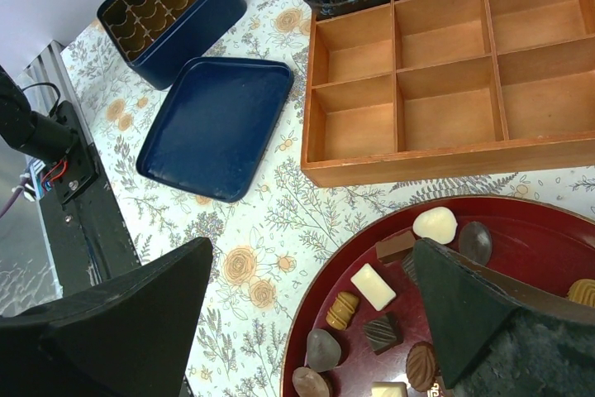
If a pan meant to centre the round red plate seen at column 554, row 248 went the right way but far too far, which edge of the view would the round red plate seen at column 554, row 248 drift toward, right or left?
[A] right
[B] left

B

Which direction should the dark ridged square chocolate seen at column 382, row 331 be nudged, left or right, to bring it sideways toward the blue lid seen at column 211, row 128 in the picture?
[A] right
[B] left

B

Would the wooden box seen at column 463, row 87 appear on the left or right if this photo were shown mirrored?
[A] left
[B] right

A

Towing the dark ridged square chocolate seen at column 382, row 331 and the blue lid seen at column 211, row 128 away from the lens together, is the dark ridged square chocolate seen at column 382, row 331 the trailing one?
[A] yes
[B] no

A

